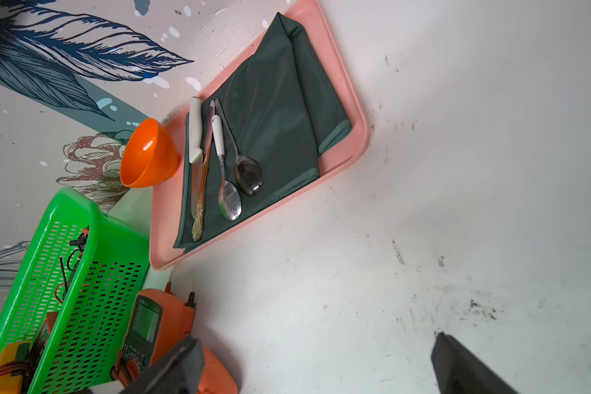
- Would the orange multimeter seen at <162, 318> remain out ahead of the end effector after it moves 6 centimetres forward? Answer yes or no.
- Yes
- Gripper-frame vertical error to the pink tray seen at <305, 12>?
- Up 17 centimetres
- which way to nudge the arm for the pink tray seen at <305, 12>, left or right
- Left
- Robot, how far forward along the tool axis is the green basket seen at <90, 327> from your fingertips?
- ~17 centimetres
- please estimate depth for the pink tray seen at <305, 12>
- ~34 centimetres
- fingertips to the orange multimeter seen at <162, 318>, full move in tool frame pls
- Left 18 centimetres, down 15 centimetres, forward 14 centimetres
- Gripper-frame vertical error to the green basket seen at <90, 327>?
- Down 20 centimetres
